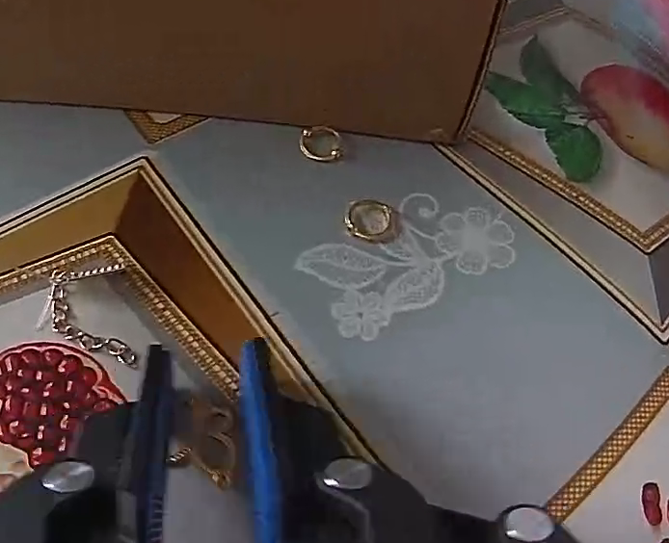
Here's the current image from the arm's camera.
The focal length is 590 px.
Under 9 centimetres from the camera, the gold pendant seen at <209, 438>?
no
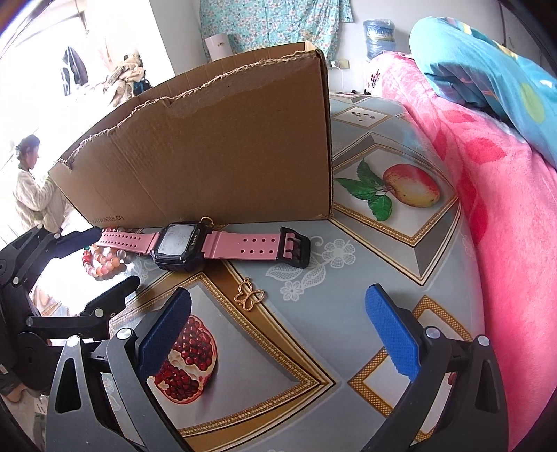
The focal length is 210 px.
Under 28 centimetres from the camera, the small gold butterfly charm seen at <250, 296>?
yes
